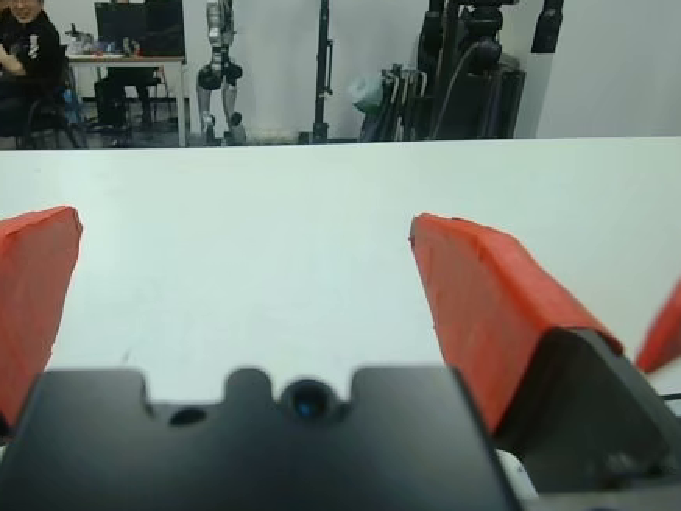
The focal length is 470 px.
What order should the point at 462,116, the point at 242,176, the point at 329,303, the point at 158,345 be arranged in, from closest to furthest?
1. the point at 158,345
2. the point at 329,303
3. the point at 242,176
4. the point at 462,116

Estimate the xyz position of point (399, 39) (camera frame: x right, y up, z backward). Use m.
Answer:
(0.300, 1.135, -2.601)

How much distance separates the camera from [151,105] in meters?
3.328

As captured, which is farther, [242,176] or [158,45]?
[158,45]

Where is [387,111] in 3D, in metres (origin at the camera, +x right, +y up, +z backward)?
(0.192, 0.617, -2.101)

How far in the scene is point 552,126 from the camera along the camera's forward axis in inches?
107.92

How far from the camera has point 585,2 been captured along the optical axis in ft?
8.241

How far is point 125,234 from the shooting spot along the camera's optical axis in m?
0.366

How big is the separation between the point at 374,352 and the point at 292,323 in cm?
4.9

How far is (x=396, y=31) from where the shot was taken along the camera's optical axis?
2.589m

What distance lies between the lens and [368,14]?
2558 millimetres

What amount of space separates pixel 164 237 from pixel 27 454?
0.344m

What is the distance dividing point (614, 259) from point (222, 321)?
29.7 cm

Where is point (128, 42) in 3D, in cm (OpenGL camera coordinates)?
(-143.6, 146.5, -303.2)

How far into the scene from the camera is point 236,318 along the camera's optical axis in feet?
0.868

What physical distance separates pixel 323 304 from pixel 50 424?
0.795 feet

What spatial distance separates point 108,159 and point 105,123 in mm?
3164

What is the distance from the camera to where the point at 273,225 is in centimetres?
41.1

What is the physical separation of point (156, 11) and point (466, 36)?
7.991ft

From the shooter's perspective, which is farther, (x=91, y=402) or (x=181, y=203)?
(x=181, y=203)

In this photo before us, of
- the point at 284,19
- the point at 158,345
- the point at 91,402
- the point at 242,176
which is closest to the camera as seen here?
the point at 91,402

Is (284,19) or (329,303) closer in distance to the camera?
(329,303)

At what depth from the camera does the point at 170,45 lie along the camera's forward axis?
10.072ft
